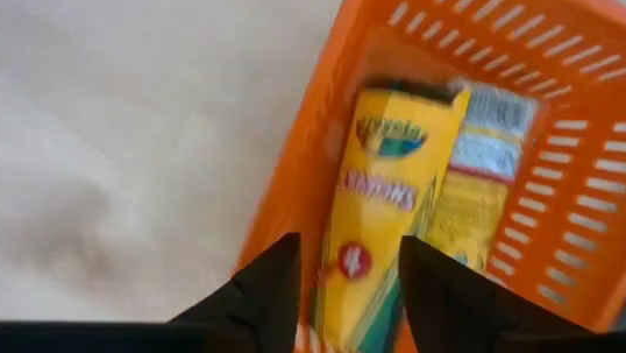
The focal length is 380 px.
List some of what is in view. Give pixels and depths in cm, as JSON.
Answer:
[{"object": "crayon pack", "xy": [385, 205], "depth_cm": 14.8}, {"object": "orange basket", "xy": [496, 111], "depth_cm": 16.5}]

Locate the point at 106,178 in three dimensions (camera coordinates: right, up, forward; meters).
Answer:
(-0.093, -0.001, 0.169)

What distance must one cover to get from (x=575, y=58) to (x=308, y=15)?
112 mm

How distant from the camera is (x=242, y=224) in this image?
17.6cm

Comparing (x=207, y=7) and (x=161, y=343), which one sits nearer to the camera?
(x=161, y=343)

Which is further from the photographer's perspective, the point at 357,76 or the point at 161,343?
the point at 357,76

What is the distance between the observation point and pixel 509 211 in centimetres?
18.6

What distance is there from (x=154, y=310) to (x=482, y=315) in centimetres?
15.7

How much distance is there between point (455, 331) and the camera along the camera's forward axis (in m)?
0.071

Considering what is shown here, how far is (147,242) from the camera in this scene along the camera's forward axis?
0.172m

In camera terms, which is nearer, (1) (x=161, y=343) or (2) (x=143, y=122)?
(1) (x=161, y=343)

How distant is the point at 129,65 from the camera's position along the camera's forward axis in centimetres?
16.8

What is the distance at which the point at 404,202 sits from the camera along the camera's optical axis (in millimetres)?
148

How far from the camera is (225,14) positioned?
0.171 metres

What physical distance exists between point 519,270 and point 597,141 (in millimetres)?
65

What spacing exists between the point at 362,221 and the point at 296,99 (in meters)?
0.066

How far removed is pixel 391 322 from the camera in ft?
0.495

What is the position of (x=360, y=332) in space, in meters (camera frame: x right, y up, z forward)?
(0.019, -0.063, 0.150)
